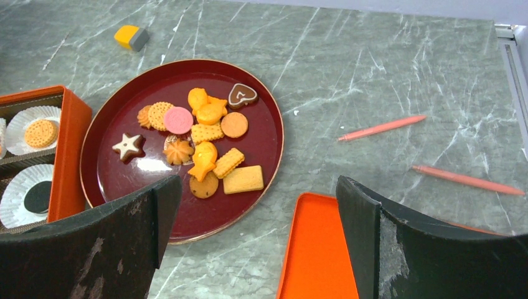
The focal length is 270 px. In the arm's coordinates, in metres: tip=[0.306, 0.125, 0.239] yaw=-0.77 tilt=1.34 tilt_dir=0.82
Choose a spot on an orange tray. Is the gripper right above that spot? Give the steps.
Orange tray: at (317, 274)
Going straight down, the gripper lands at: (278, 241)
Error right in the picture ≈ 0.049 m
Error up in the picture ≈ -0.040 m
Picture right, in the arm's axes = (cos(yaw), sin(yaw)) = (cos(-0.77), sin(-0.77)) = (0.718, -0.696)
Picture up, in the arm's axes = (-sin(yaw), cos(yaw)) = (0.696, 0.718)
Move = error right * picture right + error up * picture up = 0.049 * (0.718, -0.696) + (-0.040) * (0.696, 0.718) = (0.007, -0.063) m
Goal = tip + move = (0.306, 0.125) + (0.007, -0.063) = (0.313, 0.062) m
Length of the move = sqrt(0.007^2 + (-0.063)^2) = 0.063 m
Lined up (within 0.02 m)? 0.063 >= 0.02, so no
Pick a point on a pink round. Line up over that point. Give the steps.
Pink round: at (179, 121)
Going straight down, the gripper lands at: (278, 241)
Error right in the picture ≈ -0.150 m
Error up in the picture ≈ 0.175 m
Picture right, in the arm's axes = (cos(yaw), sin(yaw)) = (cos(-0.77), sin(-0.77)) = (0.718, -0.696)
Picture up, in the arm's axes = (-sin(yaw), cos(yaw)) = (0.696, 0.718)
Move = error right * picture right + error up * picture up = -0.150 * (0.718, -0.696) + 0.175 * (0.696, 0.718) = (0.014, 0.230) m
Goal = tip + move = (0.306, 0.125) + (0.014, 0.230) = (0.320, 0.355) m
Length of the move = sqrt(0.014^2 + 0.230^2) = 0.230 m
Lined up already (within 0.02 m)? 0.230 >= 0.02, so no
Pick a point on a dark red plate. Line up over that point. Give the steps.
Dark red plate: at (113, 179)
Going straight down, the gripper lands at: (278, 241)
Error right in the picture ≈ -0.245 m
Error up in the picture ≈ 0.089 m
Picture right, in the arm's axes = (cos(yaw), sin(yaw)) = (cos(-0.77), sin(-0.77)) = (0.718, -0.696)
Picture up, in the arm's axes = (-sin(yaw), cos(yaw)) = (0.696, 0.718)
Move = error right * picture right + error up * picture up = -0.245 * (0.718, -0.696) + 0.089 * (0.696, 0.718) = (-0.114, 0.234) m
Goal = tip + move = (0.306, 0.125) + (-0.114, 0.234) = (0.192, 0.359) m
Length of the move = sqrt((-0.114)^2 + 0.234^2) = 0.260 m
Lined up already (within 0.02 m)? 0.260 >= 0.02, so no
